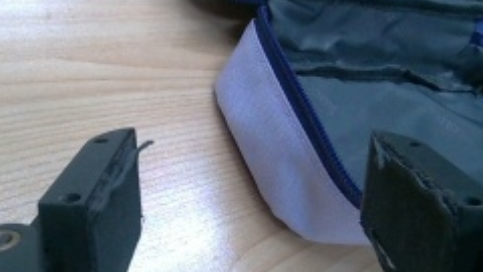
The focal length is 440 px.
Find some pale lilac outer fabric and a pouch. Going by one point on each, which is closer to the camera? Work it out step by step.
Pale lilac outer fabric: at (308, 204), depth: about 16.4 cm
Pouch: at (371, 53), depth: about 26.0 cm
Comparison: 16.4 < 26.0
Closer: pale lilac outer fabric
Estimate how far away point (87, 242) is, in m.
0.08
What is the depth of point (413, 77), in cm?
27.0
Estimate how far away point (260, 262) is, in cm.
17.0
